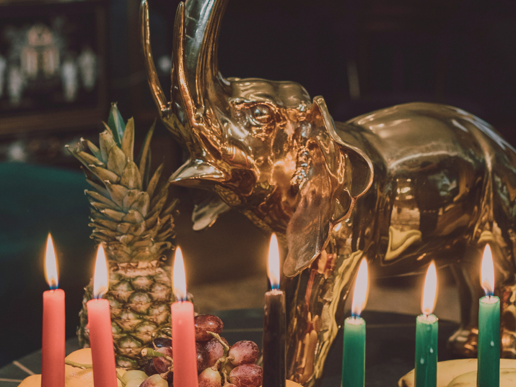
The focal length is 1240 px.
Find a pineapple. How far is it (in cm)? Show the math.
Pixel: (127, 238)
Edges: (114, 104), (138, 366)
Size in the image = sqrt((138 - 114)**2 + (366 - 104)**2) = 263 px
Real size ~ 30.6 cm
Distance = focal length * real size / size in the image = 1240 * 30.6 / 263 = 144.3 cm
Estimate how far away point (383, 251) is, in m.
1.472
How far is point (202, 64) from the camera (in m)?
1.301
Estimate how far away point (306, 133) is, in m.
1.374
